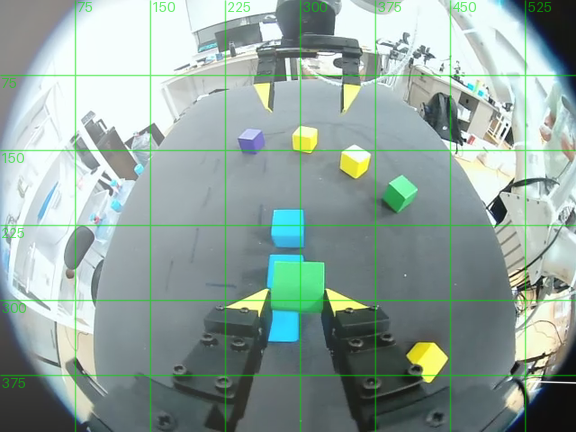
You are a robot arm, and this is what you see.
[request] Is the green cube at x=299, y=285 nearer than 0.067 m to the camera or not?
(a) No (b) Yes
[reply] (a) No
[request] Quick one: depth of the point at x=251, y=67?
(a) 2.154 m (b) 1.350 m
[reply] (a) 2.154 m
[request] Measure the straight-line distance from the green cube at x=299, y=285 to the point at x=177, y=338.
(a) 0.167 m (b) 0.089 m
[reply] (a) 0.167 m
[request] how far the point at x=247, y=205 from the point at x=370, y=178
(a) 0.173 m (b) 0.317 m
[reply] (a) 0.173 m
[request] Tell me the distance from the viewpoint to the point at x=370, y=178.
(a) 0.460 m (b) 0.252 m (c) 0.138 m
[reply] (b) 0.252 m
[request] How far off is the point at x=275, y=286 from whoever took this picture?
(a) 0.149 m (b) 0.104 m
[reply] (b) 0.104 m
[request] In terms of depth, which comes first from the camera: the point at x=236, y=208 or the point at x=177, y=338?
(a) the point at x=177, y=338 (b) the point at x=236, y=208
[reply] (a) the point at x=177, y=338
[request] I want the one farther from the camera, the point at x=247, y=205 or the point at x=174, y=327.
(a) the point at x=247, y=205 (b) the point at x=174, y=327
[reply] (a) the point at x=247, y=205
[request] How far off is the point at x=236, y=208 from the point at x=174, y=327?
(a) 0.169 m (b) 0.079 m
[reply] (a) 0.169 m
